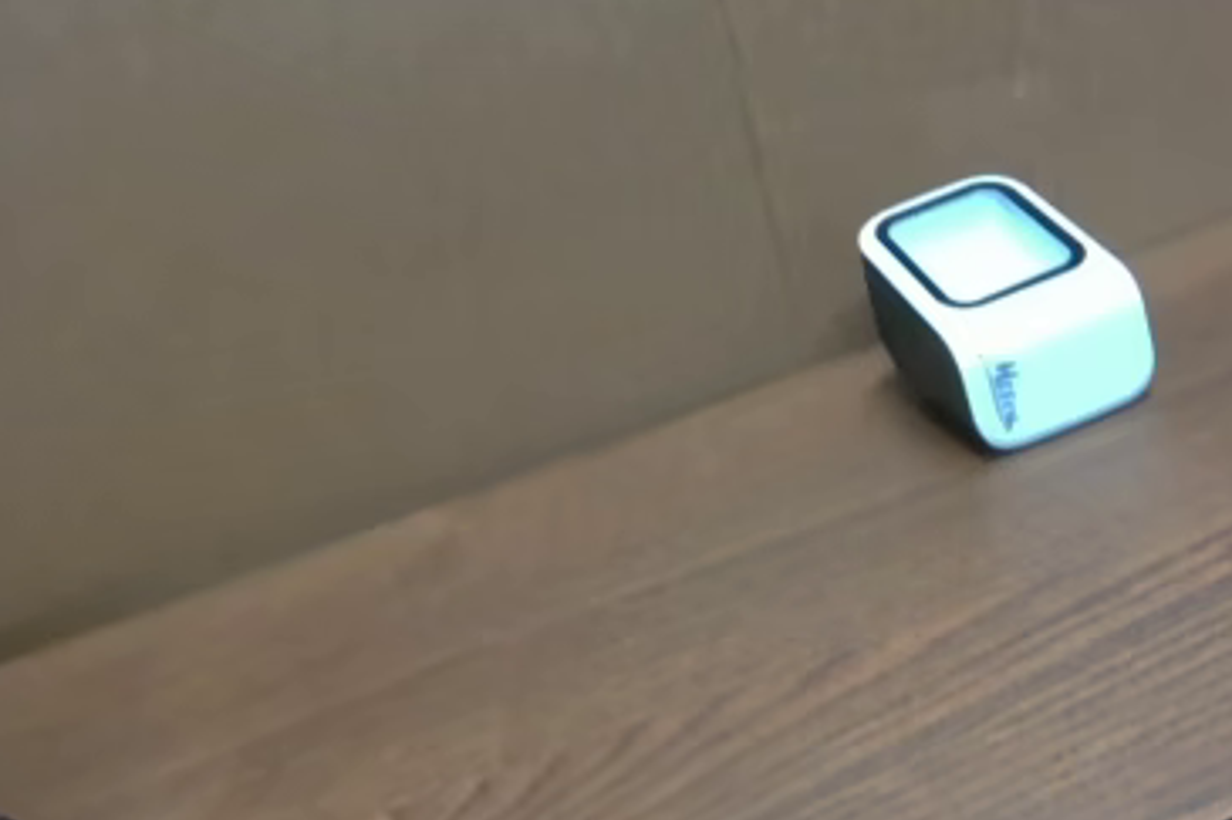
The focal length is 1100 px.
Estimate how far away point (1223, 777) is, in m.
0.31
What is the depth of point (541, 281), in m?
0.62
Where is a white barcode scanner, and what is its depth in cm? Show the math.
Position in the image: (1007, 305)
Edges: (892, 355), (1119, 260)
Size in pixels = √((1119 − 892)² + (355 − 260)²) = 246 px
Real size ≈ 10.9 cm
Distance = focal length × real size ÷ size in pixels = 1100 × 10.9 ÷ 246 = 48.7 cm
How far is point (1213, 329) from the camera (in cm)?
53.1
